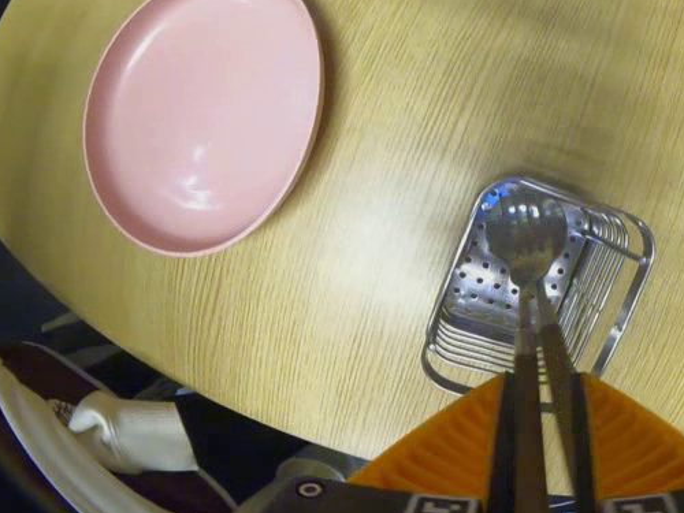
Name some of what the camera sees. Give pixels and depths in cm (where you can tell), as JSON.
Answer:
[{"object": "wire cutlery holder", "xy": [620, 264]}, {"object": "pink plate", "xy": [203, 108], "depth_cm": 28.7}, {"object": "white sleeve", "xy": [111, 434]}, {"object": "metal spoon", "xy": [525, 240], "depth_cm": 22.7}]

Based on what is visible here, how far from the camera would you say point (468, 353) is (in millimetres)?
271

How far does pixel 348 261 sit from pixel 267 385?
4.99 inches

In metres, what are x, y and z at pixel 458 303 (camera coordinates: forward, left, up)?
(0.259, -0.068, -0.032)

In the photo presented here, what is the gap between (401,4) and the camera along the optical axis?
24.2 centimetres

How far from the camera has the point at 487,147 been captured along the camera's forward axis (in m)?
0.243

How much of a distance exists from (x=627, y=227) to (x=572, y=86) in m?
0.105

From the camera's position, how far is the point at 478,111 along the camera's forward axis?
24.1 cm

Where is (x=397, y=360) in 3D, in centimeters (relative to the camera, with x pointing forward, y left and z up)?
(28.7, -3.2, -7.7)

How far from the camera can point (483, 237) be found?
0.239 metres

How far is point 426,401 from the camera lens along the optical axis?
0.289 meters

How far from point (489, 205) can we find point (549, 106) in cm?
8.0

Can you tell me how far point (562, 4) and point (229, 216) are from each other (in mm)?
263

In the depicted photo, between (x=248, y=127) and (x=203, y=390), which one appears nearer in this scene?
(x=248, y=127)

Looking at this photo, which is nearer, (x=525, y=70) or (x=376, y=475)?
(x=376, y=475)

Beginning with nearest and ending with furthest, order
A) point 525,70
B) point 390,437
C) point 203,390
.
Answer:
point 525,70
point 390,437
point 203,390

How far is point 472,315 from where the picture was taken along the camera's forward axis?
0.260 m

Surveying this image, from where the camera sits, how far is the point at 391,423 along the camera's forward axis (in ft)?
0.983
